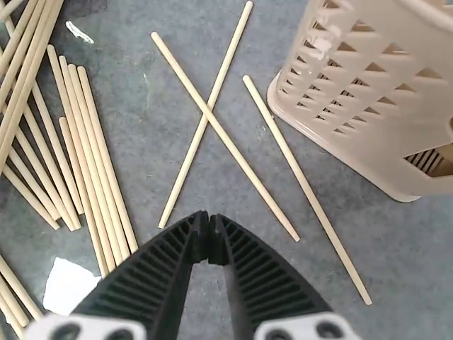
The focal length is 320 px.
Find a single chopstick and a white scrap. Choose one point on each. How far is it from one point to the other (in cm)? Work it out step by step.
Single chopstick: at (305, 188), depth ≈ 24.6 cm
White scrap: at (67, 284), depth ≈ 23.4 cm
Difference in the image plane ≈ 19.0 cm
Depth difference = 24.6 − 23.4 = 1.2 cm
Total distance = √(difference in the image plane² + depth difference²) = √(19.0² + 1.2²) = 19.0 cm
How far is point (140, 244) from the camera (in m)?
0.239
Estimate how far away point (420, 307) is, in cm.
23.9
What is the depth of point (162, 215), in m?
0.239
